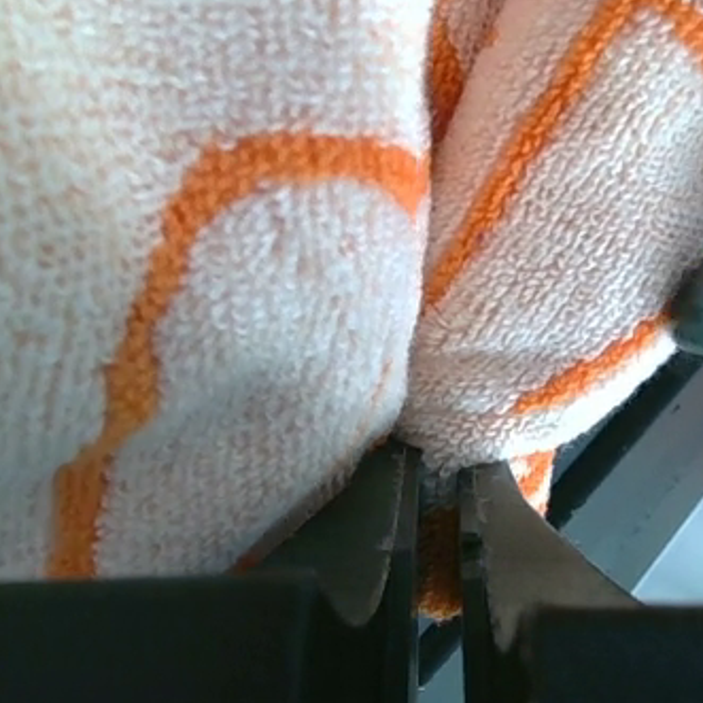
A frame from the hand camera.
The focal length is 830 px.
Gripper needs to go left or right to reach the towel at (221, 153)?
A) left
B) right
A

